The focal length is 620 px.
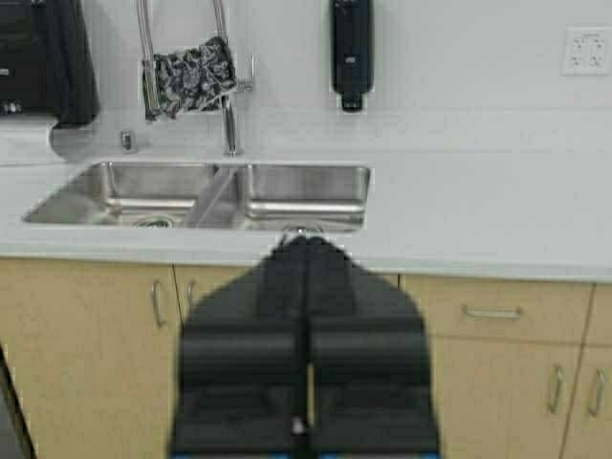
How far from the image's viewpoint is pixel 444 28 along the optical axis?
146.6cm

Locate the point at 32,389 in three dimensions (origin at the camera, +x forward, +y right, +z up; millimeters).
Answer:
(1390, -675, -395)

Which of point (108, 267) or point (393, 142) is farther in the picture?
point (393, 142)

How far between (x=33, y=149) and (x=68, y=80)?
0.195 metres

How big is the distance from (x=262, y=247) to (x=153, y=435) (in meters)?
0.581

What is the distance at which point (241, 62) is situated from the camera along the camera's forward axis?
1.553 metres

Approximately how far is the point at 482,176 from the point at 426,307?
1.353 feet

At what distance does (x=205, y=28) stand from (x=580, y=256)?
1.033m

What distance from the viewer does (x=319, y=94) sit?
1565 mm

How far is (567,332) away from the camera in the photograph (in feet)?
3.642

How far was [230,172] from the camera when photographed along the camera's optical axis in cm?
151.9

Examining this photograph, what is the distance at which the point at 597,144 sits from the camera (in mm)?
1537

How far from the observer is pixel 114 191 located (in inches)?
63.66

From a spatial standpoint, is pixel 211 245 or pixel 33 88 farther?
pixel 33 88

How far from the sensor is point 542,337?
112.3 centimetres

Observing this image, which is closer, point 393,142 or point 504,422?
point 504,422

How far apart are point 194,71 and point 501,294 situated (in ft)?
2.778

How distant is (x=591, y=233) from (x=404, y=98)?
1.979ft

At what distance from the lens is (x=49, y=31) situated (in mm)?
1411

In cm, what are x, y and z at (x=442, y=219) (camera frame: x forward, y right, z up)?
(120.9, 21.8, -0.8)

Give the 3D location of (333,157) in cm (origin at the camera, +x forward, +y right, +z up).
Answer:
(156.4, 0.6, 14.7)
